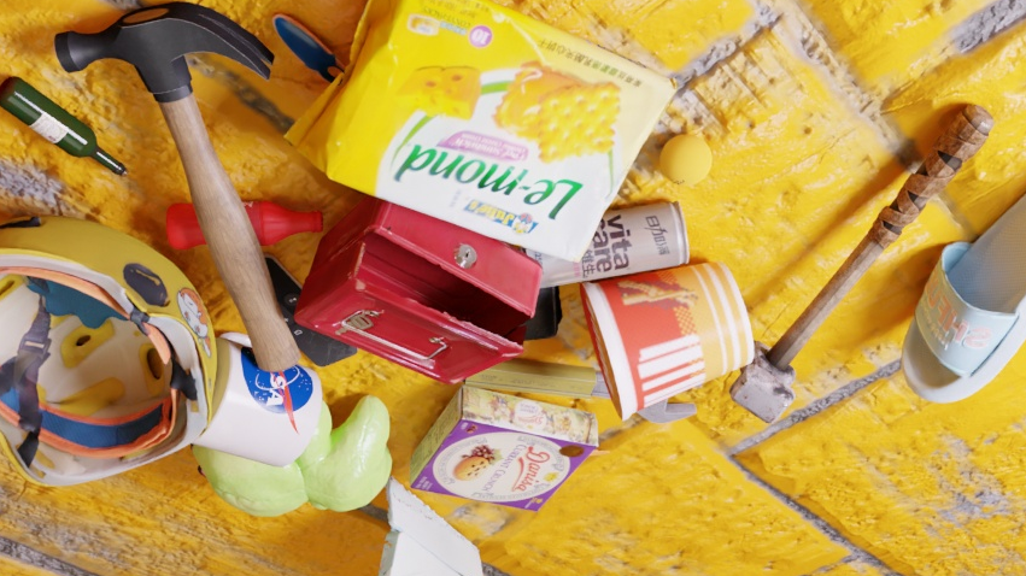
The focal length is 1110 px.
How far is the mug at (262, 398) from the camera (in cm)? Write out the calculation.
Edges: (222, 334), (292, 462)
True span ≈ 12.7 cm
Span in the image = √((292 - 222)² + (462 - 334)²) = 146 px
Depth = focal length × true span / span in the image = 1110 × 12.7 / 146 = 96.6 cm
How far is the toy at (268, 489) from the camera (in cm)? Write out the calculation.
Edges: (200, 472), (389, 413)
True span ≈ 19.0 cm
Span in the image = √((389 - 200)² + (472 - 413)²) = 198 px
Depth = focal length × true span / span in the image = 1110 × 19.0 / 198 = 106.5 cm
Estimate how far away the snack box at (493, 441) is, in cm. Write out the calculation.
Edges: (427, 432), (584, 460)
True span ≈ 16.0 cm
Span in the image = √((584 - 427)² + (460 - 432)²) = 159 px
Depth = focal length × true span / span in the image = 1110 × 16.0 / 159 = 111.7 cm
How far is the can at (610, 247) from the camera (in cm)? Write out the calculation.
Edges: (528, 255), (686, 224)
True span ≈ 13.3 cm
Span in the image = √((686 - 528)² + (255 - 224)²) = 161 px
Depth = focal length × true span / span in the image = 1110 × 13.3 / 161 = 91.7 cm
